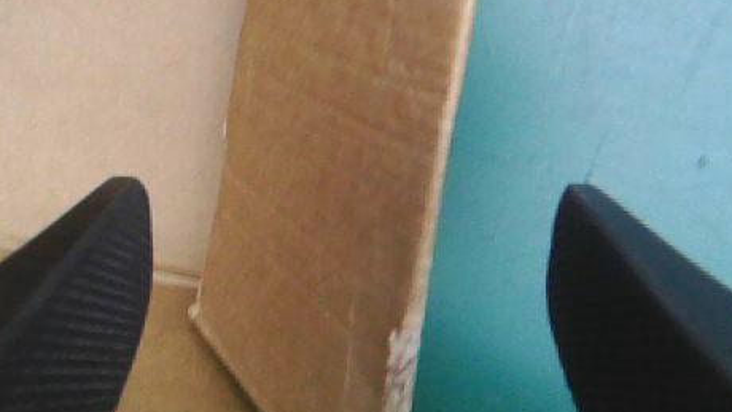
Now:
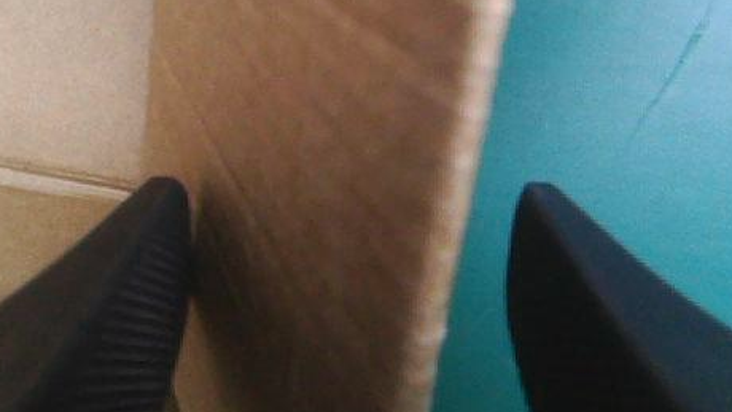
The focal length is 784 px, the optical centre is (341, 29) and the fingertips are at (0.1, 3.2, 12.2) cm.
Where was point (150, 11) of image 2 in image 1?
[224, 156]
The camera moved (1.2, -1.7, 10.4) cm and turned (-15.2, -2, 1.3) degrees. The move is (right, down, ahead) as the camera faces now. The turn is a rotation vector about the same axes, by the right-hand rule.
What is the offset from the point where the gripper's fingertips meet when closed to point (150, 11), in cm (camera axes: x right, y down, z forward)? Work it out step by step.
Same point in image 1: (224, 156)
Lens distortion: small
Without the rotation = (224, 156) rotated by (15.2, 2, -1.3) degrees = (253, -51)
Parallax in x = 253 − 150 = 103 px
Pixels from centre = 253 − 341 = -88 px
Depth = (focal length × move right − pixels from centre × move ahead) / parallax = (784 × 1.2 − (-88) × 10.4) / 103 = (940.8 − (-915.2)) / 103 = 1856 / 103 = 18.0 cm
Right of the camera = (x − centre x) × depth / focal length = (150 − 341) × 18.0 / 784 = -4.4 cm
Down from the camera = (y − centre y) × depth / focal length = (11 − 29) × 18.0 / 784 = -0.4 cm
Offset = (right, down, depth) − fingertips = (-4.4, -0.4, 18.0) − (0.1, 3.2, 12.2) = (-4.5, -3.6, 5.8) cm
Is that point where the fingertips would close? no
